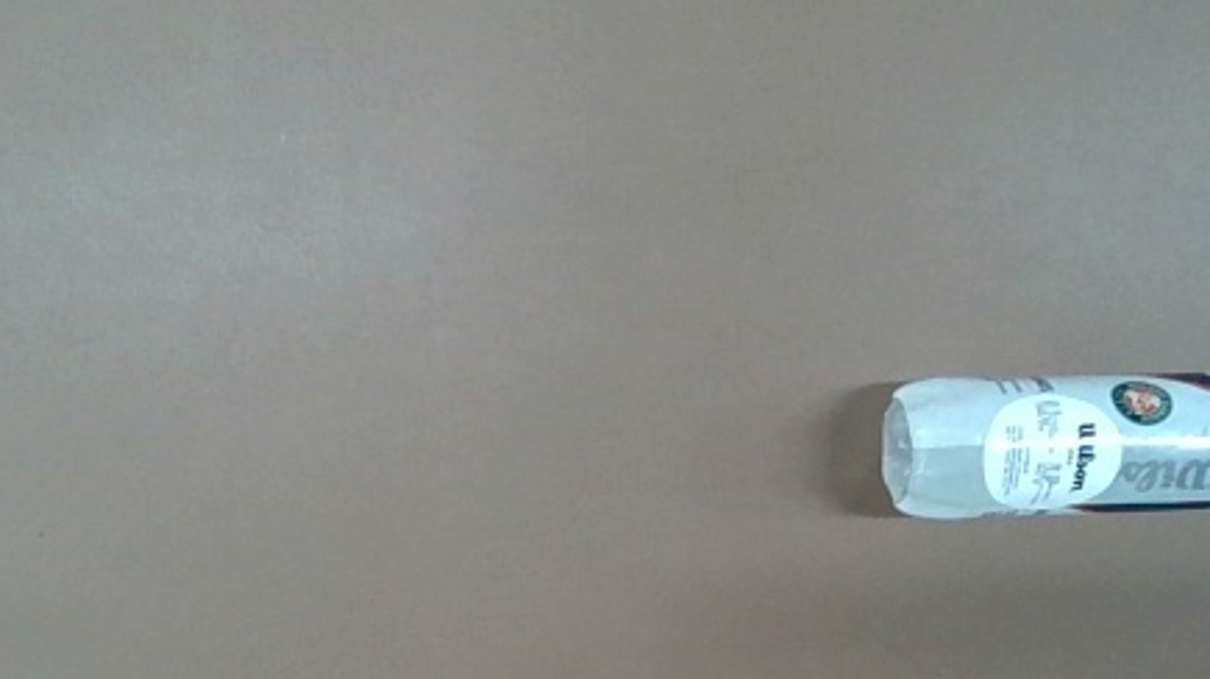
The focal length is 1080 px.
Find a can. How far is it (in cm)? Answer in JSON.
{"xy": [1203, 438], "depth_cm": 53.9}
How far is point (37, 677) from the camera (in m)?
0.65
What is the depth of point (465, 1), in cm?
58.1
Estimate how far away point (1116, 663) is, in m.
0.63
